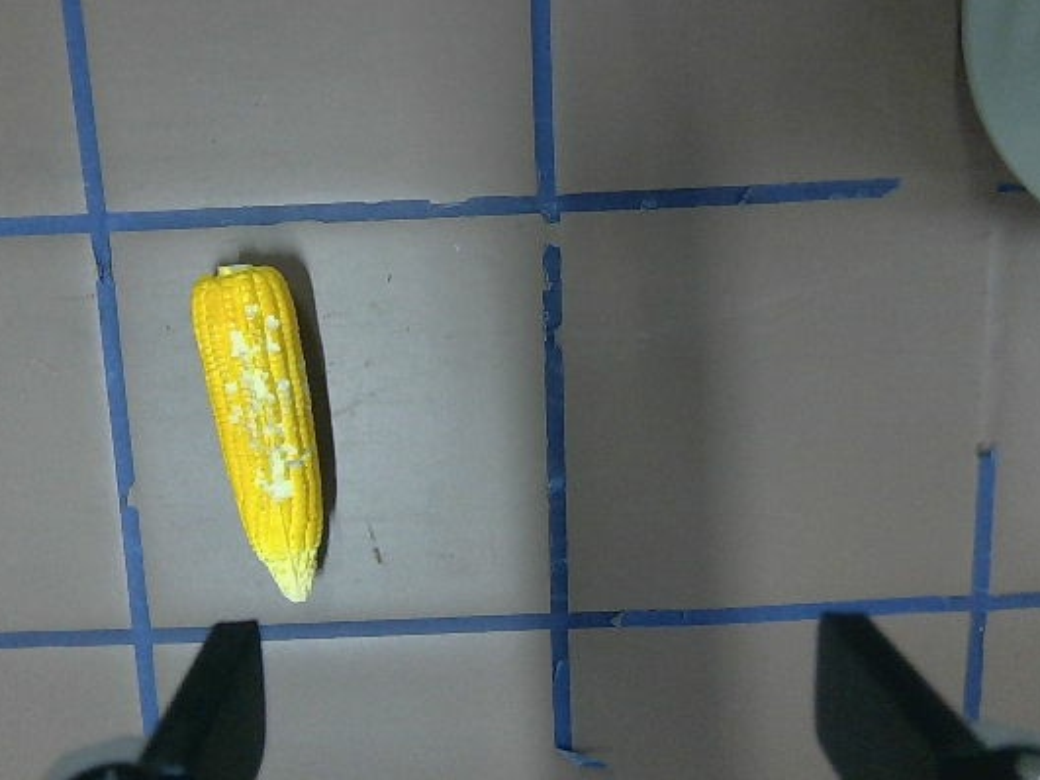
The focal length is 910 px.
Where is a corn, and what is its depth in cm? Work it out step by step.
Location: (241, 308)
Edges: (235, 266), (294, 600)
Apparent size = √((294 − 235)² + (600 − 266)²) = 339 px
Physical size ≈ 18.6 cm
Distance from the camera = focal length × physical size / apparent size = 910 × 18.6 / 339 = 49.9 cm
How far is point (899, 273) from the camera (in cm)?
48.5
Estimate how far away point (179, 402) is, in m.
0.502
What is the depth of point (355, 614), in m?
0.523
